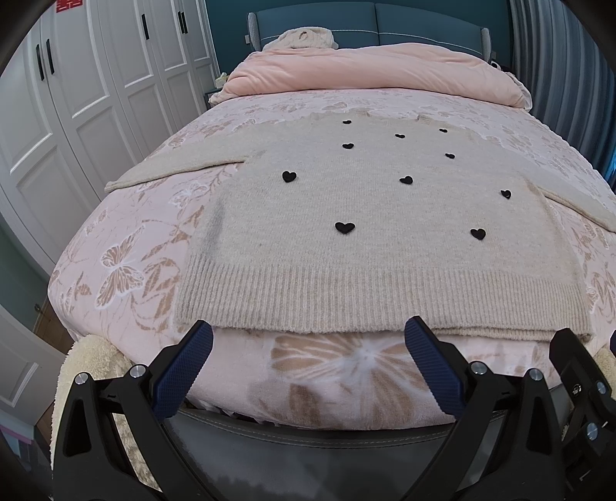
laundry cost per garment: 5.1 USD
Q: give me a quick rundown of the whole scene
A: A beige sweater with black hearts is laid out flat on a bed with a pale pink patterned cover. A folded peach-pink blanket sits near the blue-teal headboard, with white wardrobes on the left and blue-grey curtains on the right. Dark gripper fingers show along the bottom edge.
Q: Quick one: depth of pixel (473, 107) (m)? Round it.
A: Approximately 0.68 metres.
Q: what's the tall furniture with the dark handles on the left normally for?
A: storing clothes
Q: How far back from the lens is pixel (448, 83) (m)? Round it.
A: Approximately 0.77 metres.
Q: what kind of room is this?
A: It looks like a bedroom.
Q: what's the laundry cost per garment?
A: It's 5.1 USD per garment.
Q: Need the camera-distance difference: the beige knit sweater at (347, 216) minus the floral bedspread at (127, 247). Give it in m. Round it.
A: Approximately -0.04 metres.
